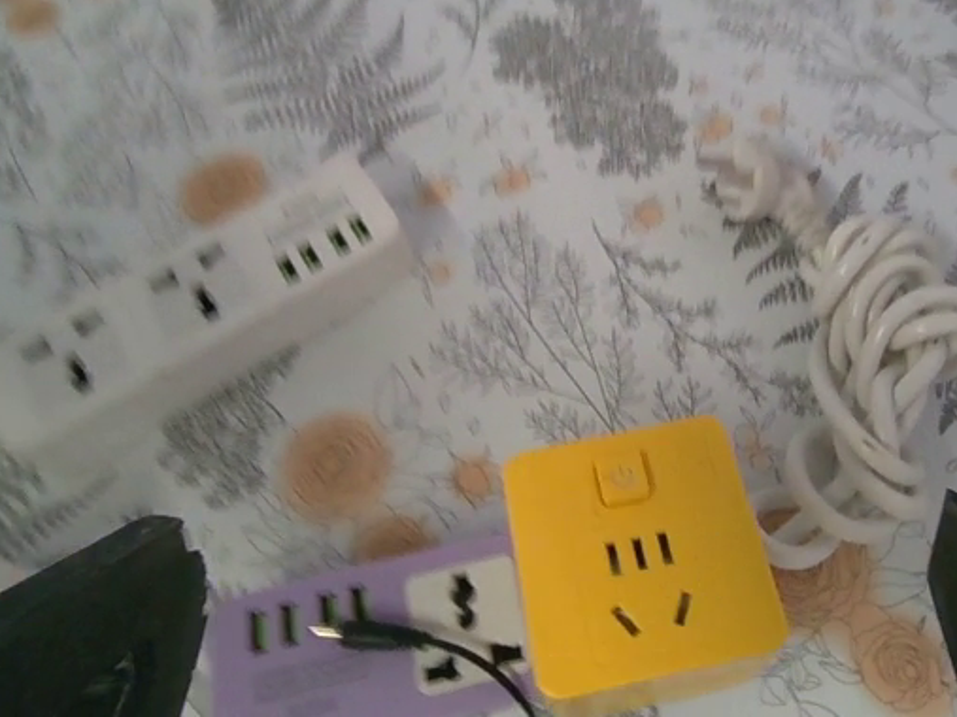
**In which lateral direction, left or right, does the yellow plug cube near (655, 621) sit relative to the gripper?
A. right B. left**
A.

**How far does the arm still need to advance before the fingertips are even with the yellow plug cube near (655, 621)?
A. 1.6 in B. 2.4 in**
B.

